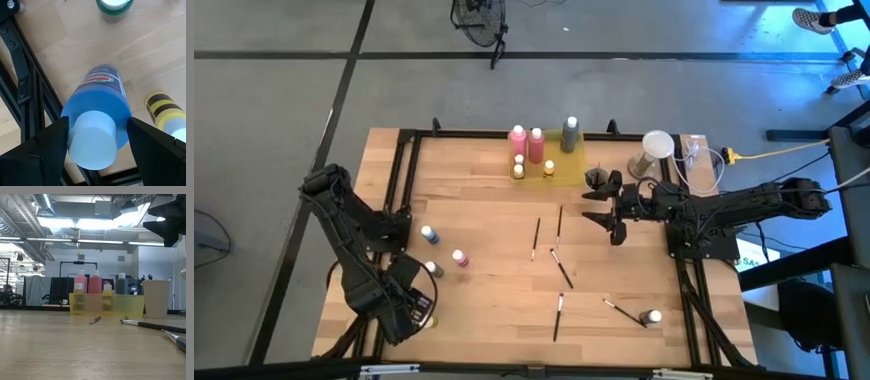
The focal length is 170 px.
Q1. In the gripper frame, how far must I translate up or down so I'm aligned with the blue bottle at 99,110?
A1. up 0.3 in

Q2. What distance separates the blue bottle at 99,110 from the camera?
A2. 4.2 in

